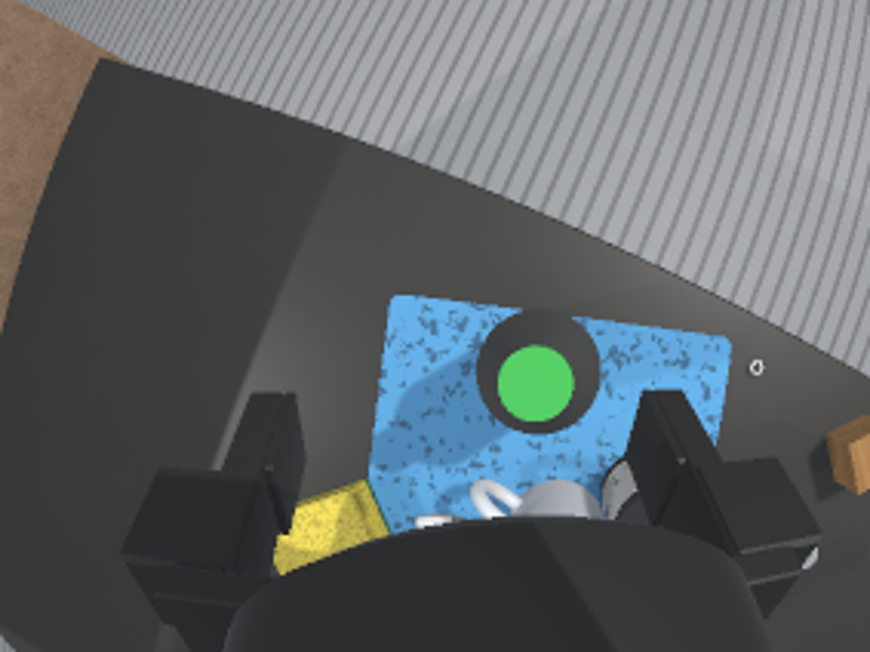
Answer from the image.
| the sponge at column 330, row 524 forward offset from fingertips along the gripper's pointing direction | 17.4 cm |
| sideways alignment to the cube at column 862, row 453 | right 30.2 cm |
| the sponge at column 330, row 524 left or right of hand | left |
| the bottle at column 539, row 370 lateral side relative to the gripper | right |
